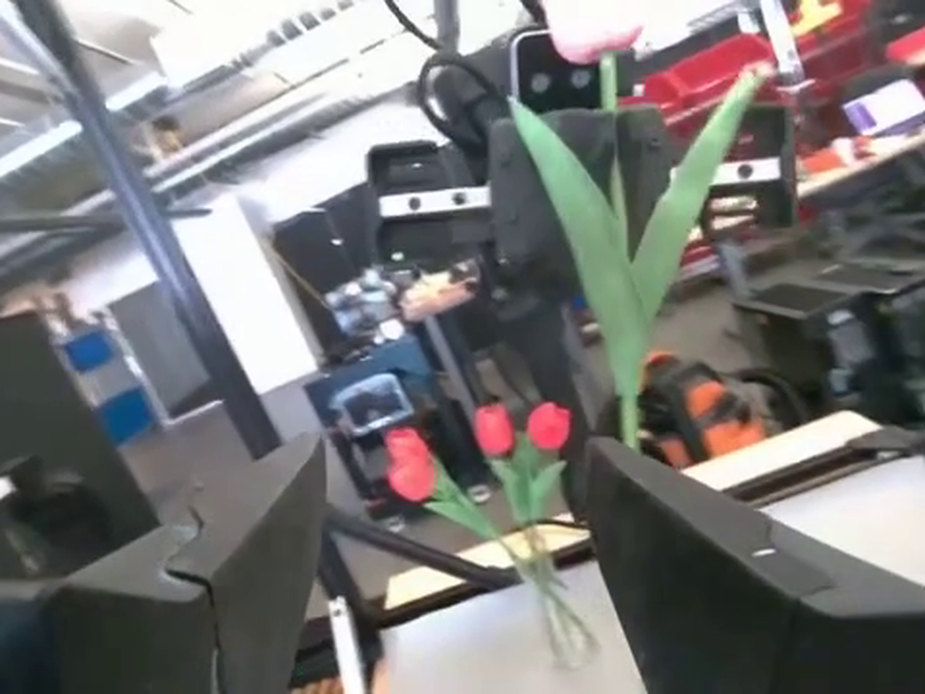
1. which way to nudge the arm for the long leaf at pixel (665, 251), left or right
Right.
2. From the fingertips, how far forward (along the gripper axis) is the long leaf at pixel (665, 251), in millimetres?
106 mm.
